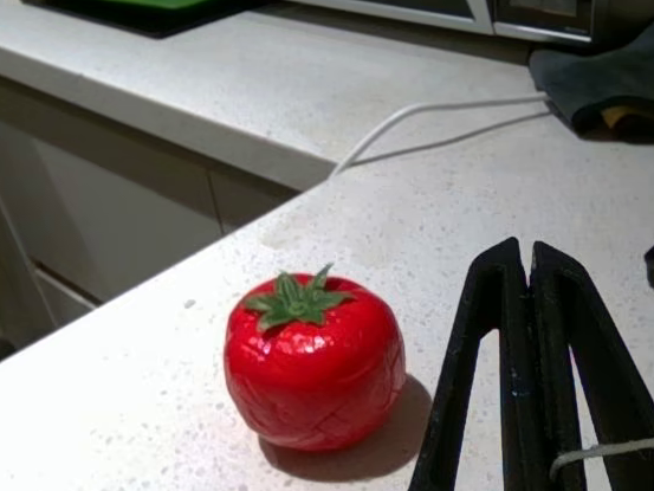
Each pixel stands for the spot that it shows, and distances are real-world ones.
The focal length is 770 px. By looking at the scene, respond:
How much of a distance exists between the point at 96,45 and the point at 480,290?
2.737ft

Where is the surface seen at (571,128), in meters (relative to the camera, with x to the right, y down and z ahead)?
(0.187, -0.090, 0.574)

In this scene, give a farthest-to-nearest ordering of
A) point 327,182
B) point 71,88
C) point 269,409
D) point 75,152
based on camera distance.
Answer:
point 75,152 → point 71,88 → point 327,182 → point 269,409

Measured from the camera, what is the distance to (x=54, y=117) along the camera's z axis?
95.4 centimetres

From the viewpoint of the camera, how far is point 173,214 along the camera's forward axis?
86.7cm

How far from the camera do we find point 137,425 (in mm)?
375

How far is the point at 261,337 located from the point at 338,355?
3.3 cm

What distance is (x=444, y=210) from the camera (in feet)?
1.648

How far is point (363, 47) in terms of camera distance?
0.780 metres

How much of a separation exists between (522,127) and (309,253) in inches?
8.44

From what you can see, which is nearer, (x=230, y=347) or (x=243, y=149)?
(x=230, y=347)

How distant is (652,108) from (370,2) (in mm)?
333

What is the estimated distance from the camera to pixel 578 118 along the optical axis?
21.98 inches

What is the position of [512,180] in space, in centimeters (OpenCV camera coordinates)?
(12.9, -4.5, 52.2)

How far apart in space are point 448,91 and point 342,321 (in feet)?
1.282

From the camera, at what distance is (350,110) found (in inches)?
25.75

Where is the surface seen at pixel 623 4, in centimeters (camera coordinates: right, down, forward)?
(25.1, -20.4, 63.3)

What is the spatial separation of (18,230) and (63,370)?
91.7 centimetres

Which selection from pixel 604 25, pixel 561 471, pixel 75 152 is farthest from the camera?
pixel 75 152

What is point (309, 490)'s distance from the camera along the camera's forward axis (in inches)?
12.79

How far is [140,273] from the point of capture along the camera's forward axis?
101.9 cm

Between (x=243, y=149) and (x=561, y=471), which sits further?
(x=243, y=149)

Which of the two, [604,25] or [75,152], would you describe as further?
[75,152]
